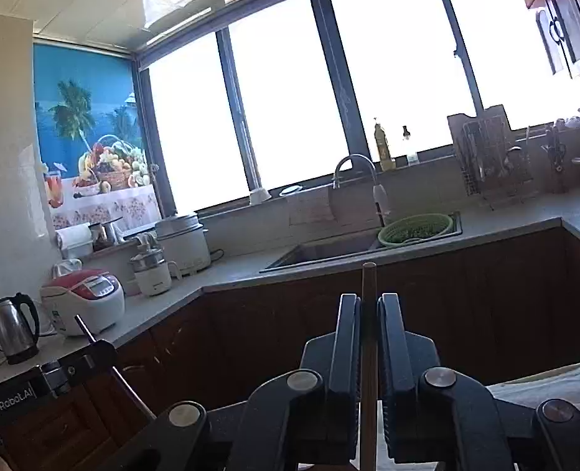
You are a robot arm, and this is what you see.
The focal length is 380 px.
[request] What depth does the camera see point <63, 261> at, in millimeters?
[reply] 1582 millimeters
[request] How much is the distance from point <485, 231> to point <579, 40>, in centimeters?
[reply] 80.9 centimeters
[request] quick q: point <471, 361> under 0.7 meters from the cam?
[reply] no
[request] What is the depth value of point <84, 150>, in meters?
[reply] 1.929 meters
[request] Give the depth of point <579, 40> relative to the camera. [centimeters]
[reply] 94.6 centimeters
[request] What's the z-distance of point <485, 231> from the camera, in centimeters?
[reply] 116.2 centimeters
